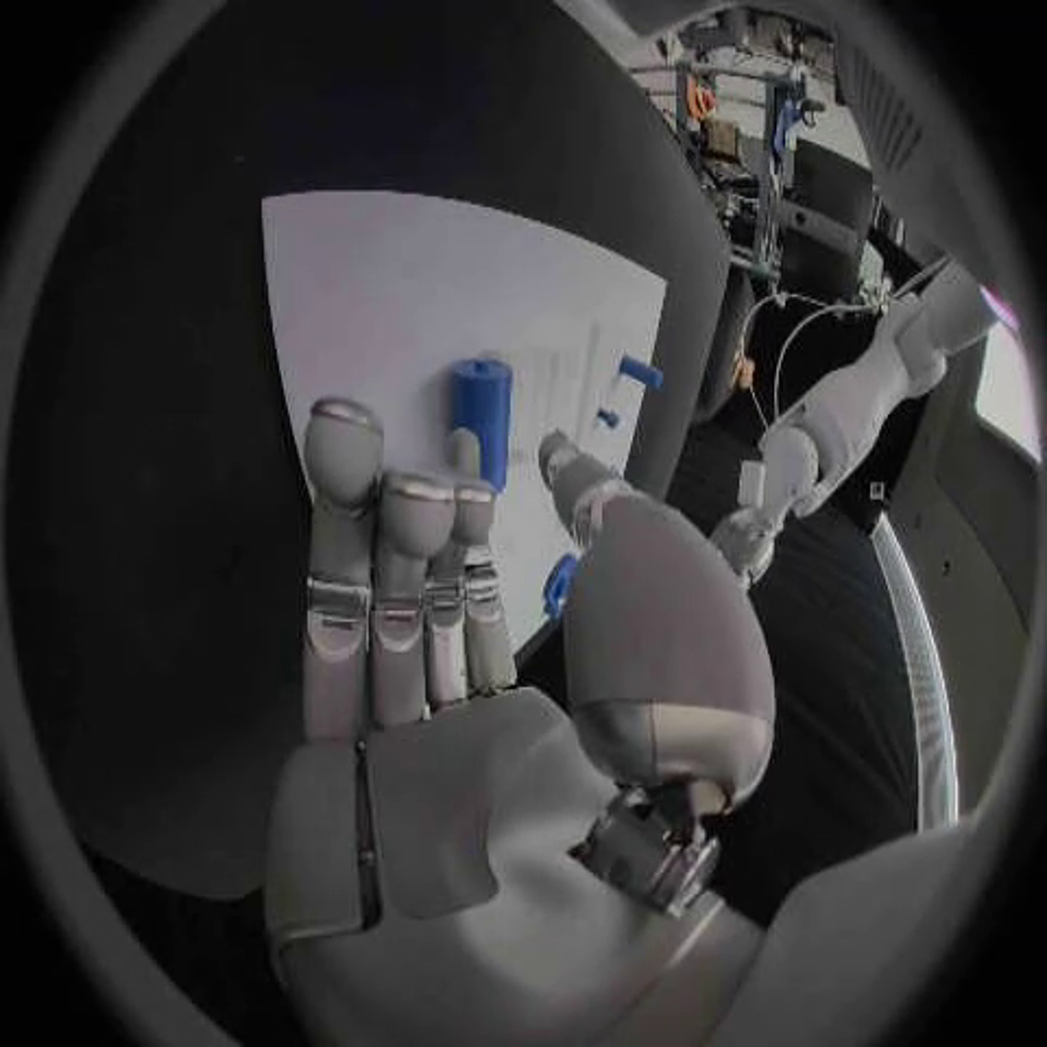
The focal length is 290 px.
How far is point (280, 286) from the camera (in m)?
0.08
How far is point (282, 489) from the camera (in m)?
0.11
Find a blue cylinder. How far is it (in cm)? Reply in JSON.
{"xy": [480, 391], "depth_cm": 13.1}
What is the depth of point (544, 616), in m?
0.40
